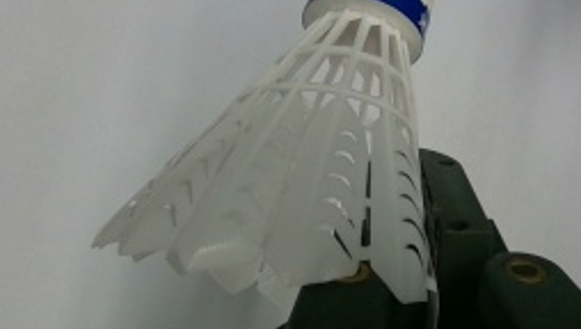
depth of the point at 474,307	7.5 cm.
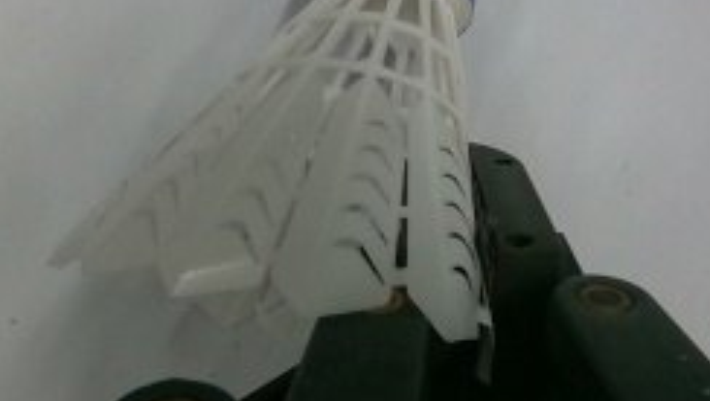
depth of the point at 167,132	12.0 cm.
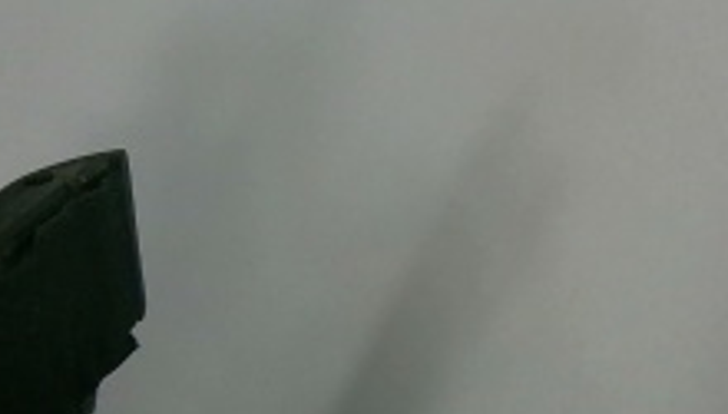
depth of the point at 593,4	23.8 cm.
